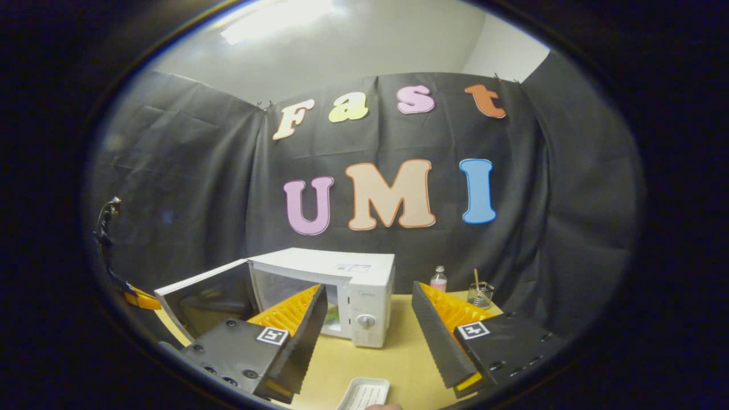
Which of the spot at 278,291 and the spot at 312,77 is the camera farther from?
The spot at 312,77

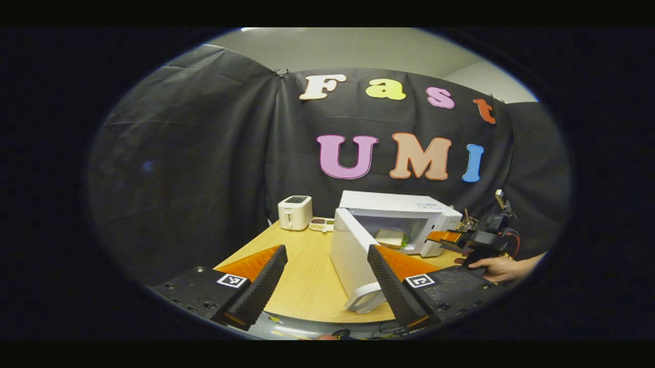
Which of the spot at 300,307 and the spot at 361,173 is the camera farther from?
The spot at 361,173

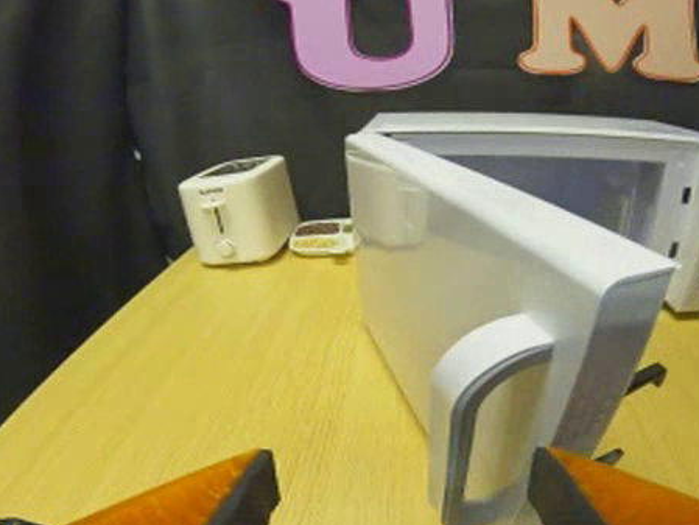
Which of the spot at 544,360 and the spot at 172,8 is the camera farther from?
The spot at 172,8

